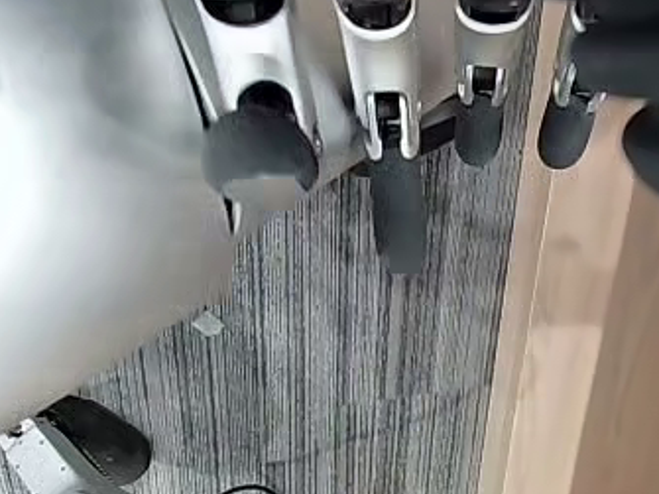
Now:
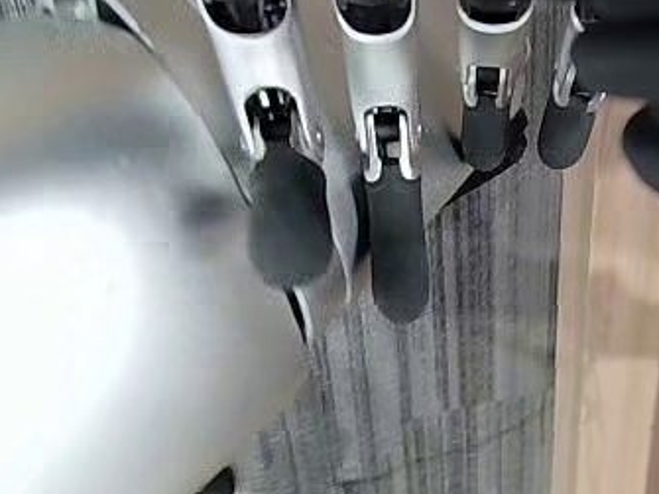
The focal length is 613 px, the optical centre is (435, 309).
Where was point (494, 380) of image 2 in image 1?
[433, 372]
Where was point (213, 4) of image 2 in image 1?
on the gripper
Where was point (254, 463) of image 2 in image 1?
[174, 435]
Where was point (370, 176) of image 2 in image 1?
moved
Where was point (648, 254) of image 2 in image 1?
[594, 261]
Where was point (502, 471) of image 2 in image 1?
[431, 465]
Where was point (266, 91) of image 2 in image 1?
moved
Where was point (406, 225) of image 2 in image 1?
moved
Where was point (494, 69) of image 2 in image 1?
on the gripper
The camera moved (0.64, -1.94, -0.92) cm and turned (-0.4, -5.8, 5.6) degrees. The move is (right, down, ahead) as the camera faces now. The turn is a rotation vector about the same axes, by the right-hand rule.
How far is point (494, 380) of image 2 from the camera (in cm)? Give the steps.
Same point in image 1: (433, 372)
Lens distortion: small
With the camera's turn undone = (433, 372) rotated by (0.4, 5.8, -5.6) degrees = (501, 365)
Parallax in y = 365 - 380 = -15 px
Pixels from centre = 365 - 309 = 56 px
Depth = (focal length * move down - pixels from centre * move ahead) / parallax = (613 * (-1.94) - 56 * (-0.92)) / (-15) = (-1189.22 - (-51.52)) / (-15) = -1137.7 / (-15) = 75.8 cm
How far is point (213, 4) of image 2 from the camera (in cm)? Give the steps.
Same point in image 1: it moves with the camera, so can't triangulate
Estimated depth ≈ 9.2 cm
